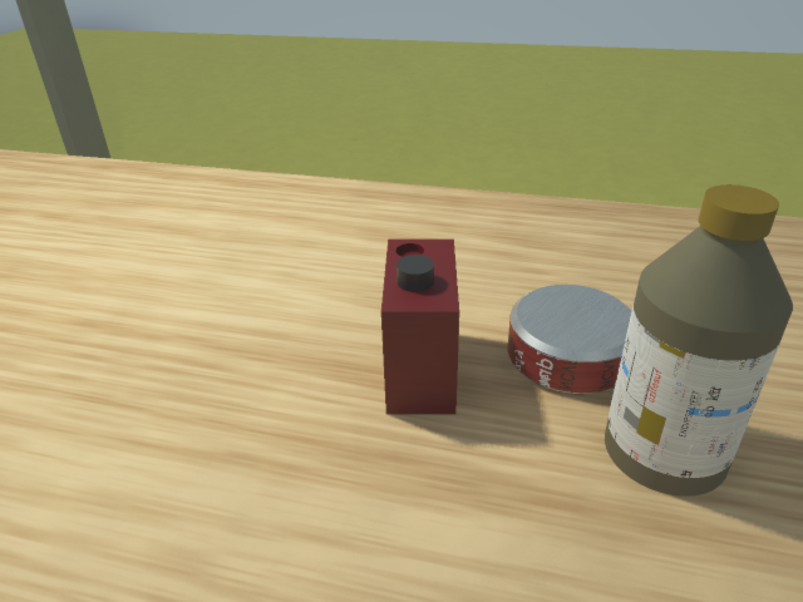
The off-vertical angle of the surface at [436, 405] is 0°.
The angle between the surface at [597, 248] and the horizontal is 0°.
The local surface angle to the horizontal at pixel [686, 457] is 90°.
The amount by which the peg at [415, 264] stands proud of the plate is 12 millimeters.
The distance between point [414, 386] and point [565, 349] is 97 millimeters.
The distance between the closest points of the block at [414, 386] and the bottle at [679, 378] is 90 millimeters.
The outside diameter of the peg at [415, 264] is 22 millimeters.
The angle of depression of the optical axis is 34°.
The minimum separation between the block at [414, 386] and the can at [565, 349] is 38 millimeters.
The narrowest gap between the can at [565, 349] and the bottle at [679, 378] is 17 millimeters.
